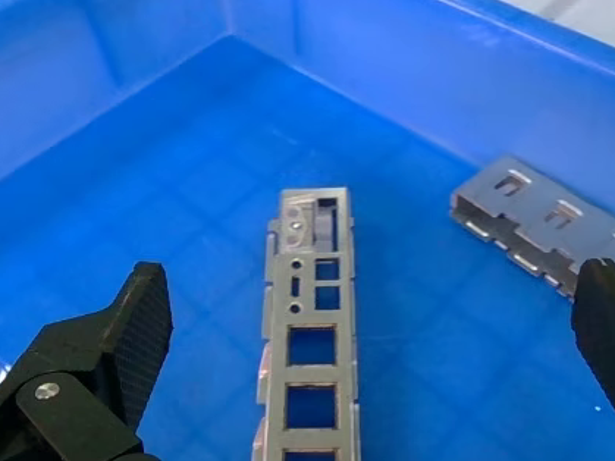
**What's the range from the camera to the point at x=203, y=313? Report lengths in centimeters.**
Around 23.9 centimeters.

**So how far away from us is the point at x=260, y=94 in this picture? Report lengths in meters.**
Around 0.321 meters.

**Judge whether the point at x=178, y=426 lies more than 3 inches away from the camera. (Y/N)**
Y.

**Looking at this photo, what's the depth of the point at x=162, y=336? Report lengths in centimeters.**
Around 15.0 centimeters.

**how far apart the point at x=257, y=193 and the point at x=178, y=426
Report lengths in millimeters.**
Around 106 millimeters.

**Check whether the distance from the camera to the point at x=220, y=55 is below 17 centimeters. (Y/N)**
N.

